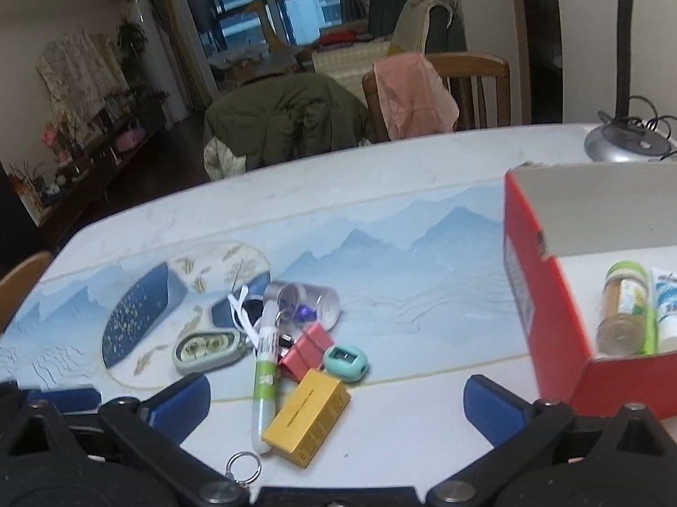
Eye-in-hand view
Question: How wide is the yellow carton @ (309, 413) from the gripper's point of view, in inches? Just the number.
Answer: 1.6

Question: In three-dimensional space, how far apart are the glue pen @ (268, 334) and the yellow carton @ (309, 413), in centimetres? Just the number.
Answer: 9.3

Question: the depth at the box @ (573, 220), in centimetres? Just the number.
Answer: 34.6

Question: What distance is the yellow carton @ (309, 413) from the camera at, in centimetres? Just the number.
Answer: 28.5

